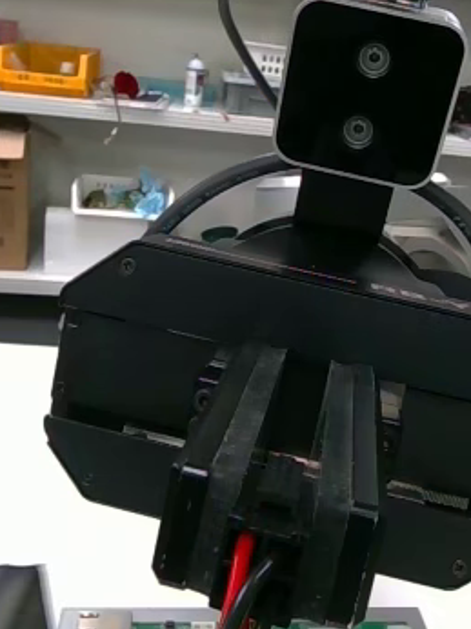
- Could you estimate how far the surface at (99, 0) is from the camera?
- 98.4 in
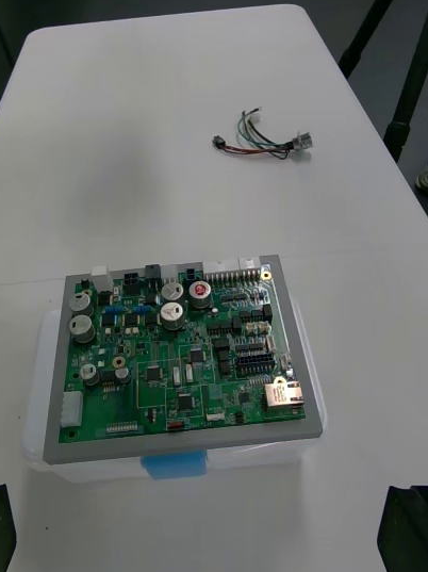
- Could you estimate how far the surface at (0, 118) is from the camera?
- 32.4 in
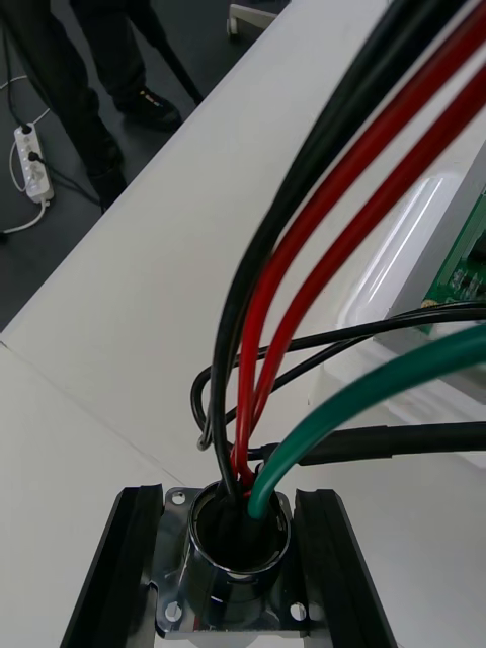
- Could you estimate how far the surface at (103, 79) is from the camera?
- 45.4 in
